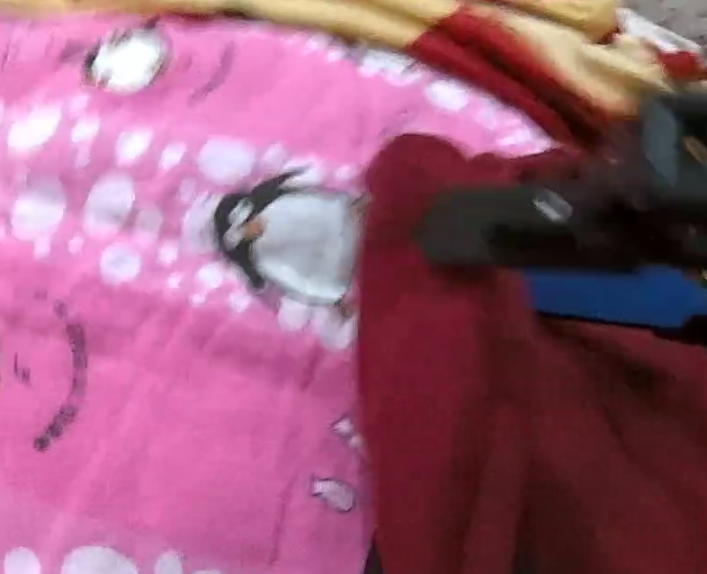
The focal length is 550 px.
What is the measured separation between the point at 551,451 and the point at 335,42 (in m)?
0.207

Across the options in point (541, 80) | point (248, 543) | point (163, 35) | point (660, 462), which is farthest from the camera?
point (541, 80)

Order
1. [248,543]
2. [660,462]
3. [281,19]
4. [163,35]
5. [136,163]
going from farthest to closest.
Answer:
[281,19]
[163,35]
[136,163]
[660,462]
[248,543]

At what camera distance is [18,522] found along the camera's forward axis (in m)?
0.103

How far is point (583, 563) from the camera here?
12.3 centimetres

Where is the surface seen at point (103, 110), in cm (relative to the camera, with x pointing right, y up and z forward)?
(-9.3, 6.9, 18.4)

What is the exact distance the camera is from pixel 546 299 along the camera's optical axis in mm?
160

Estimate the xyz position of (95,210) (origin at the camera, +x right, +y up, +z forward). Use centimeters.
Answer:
(-8.6, 2.9, 17.0)

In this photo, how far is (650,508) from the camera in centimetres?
14.1

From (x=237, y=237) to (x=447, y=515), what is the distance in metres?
0.116

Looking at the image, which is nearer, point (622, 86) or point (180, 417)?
point (180, 417)

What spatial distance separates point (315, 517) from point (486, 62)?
242mm

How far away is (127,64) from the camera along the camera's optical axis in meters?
0.199

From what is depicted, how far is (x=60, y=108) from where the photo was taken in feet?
0.594

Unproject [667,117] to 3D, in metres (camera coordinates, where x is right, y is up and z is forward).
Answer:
(0.043, 0.027, 0.068)

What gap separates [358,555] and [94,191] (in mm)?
143

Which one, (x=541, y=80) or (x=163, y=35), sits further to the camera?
(x=541, y=80)

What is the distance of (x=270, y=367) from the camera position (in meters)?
0.162

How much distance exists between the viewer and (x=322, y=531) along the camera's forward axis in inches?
5.43

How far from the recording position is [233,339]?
162 millimetres

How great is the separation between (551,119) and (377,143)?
0.415ft

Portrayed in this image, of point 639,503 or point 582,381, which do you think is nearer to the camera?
point 639,503

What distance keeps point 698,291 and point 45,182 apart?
0.673ft
